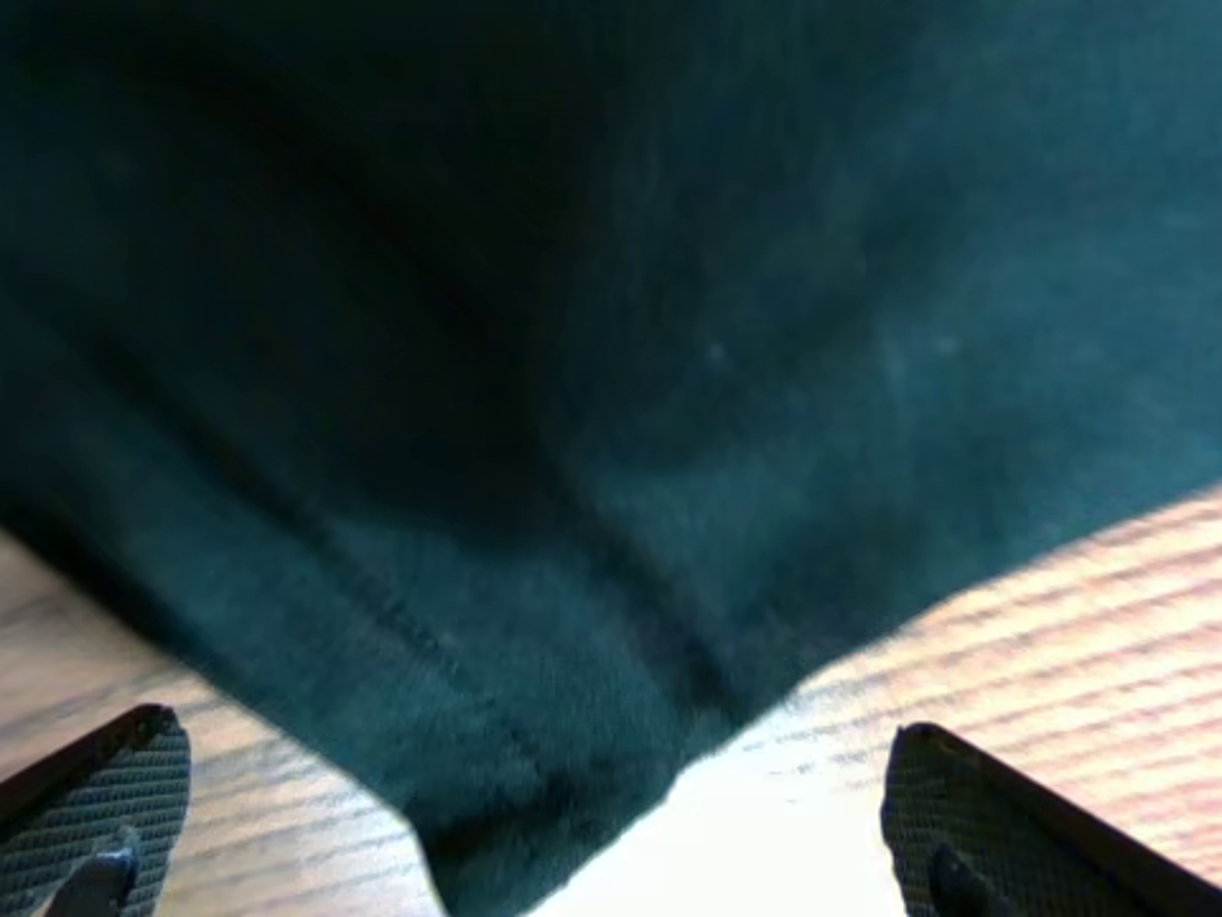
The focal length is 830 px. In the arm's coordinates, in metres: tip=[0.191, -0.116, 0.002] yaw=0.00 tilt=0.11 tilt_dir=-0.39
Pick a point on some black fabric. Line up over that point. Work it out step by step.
Black fabric: at (520, 347)
Where the gripper would land: (524, 663)
Error right in the image ≈ 0.000 m
Error up in the image ≈ 0.043 m
Image right, in the arm's axes = (cos(yaw), sin(yaw)) = (cos(0.00), sin(0.00)) = (1.000, 0.000)
Image up, in the arm's axes = (-sin(yaw), cos(yaw)) = (0.000, 1.000)
Move = error right × image right + error up × image up = 0.000 × (1.000, 0.000) + 0.043 × (0.000, 1.000) = (0.000, 0.043) m
Target = tip + move = (0.191, -0.116) + (0.000, 0.043) = (0.191, -0.073) m
Length of the move = √(0.000² + 0.043²) = 0.043 m
Lined up to begin with (within 0.02 m)? 0.043 ≥ 0.02, so no
